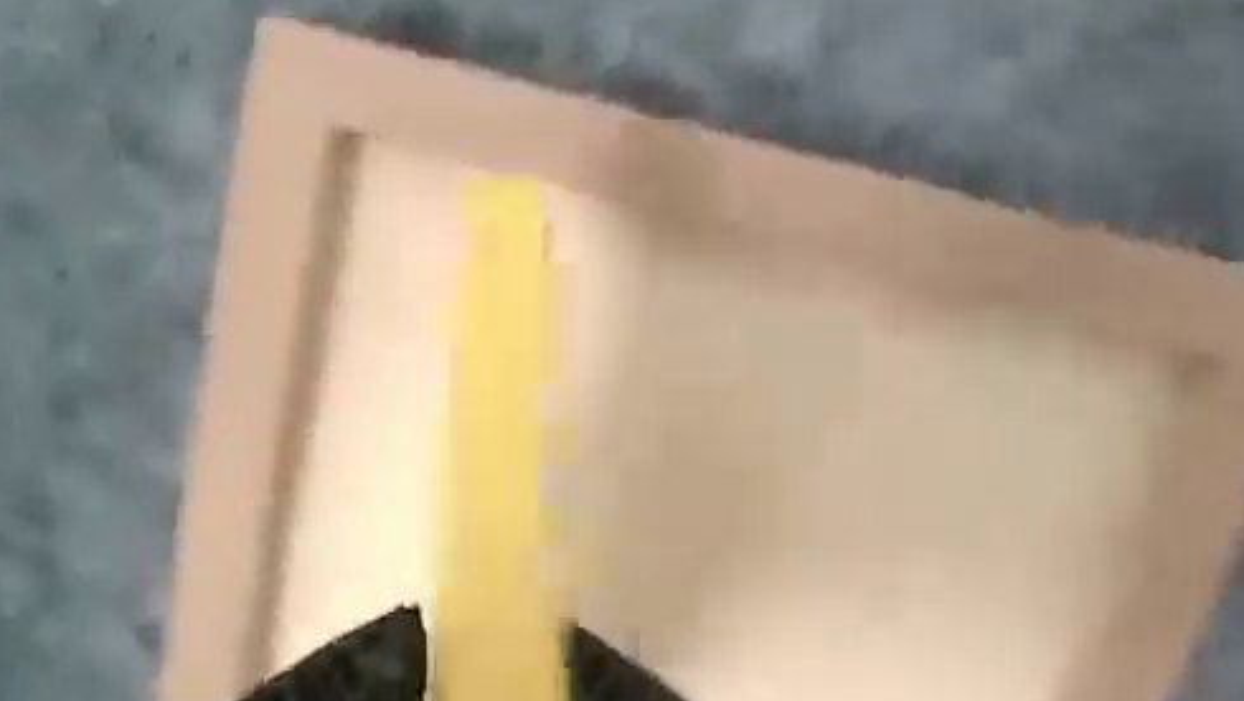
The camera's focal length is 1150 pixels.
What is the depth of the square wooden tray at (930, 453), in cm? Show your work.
Real size ≈ 12.9 cm
Edges: (197, 413), (1181, 666)
Apparent size = √((1181 − 197)² + (666 − 413)²) = 1016 px
Depth = focal length × real size / apparent size = 1150 × 12.9 / 1016 = 14.6 cm
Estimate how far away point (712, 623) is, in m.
0.153
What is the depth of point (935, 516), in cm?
14.6
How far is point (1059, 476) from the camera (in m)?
0.143
